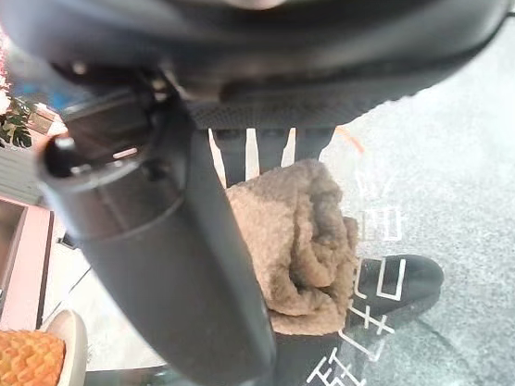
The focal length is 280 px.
In this photo, of the point at [265, 310] and the point at [395, 75], the more distant one is the point at [265, 310].
When the point at [444, 242] and the point at [9, 7] are compared by distance to the camera, the closer is the point at [9, 7].
As the crow flies, the point at [265, 310] to the point at [222, 362] is 0.8 inches.
The distance from the camera to the point at [296, 376] is 5.9 inches.
